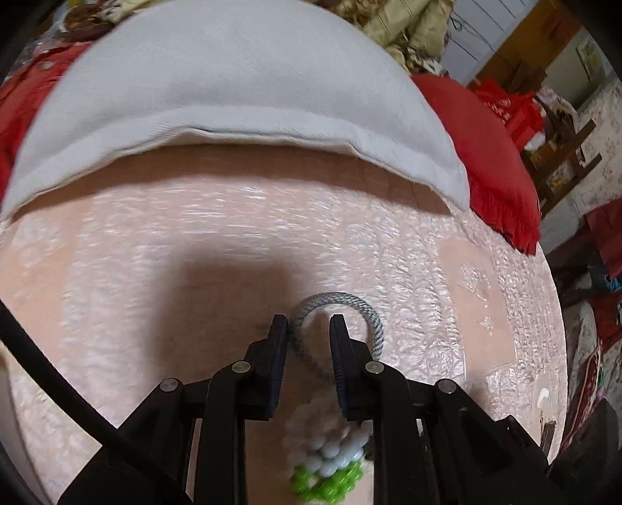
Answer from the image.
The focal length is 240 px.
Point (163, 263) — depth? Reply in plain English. It's roughly 0.121 m from the lens.
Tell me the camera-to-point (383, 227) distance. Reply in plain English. The camera is 0.187 m from point (383, 227).
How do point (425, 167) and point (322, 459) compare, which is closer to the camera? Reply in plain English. It looks like point (322, 459) is nearer.
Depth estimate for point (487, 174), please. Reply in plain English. About 0.254 m from the camera.
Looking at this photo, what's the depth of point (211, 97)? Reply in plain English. Maybe 0.101 m.
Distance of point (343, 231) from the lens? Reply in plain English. About 0.171 m.
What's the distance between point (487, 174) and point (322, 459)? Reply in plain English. About 0.369 m, straight-line.
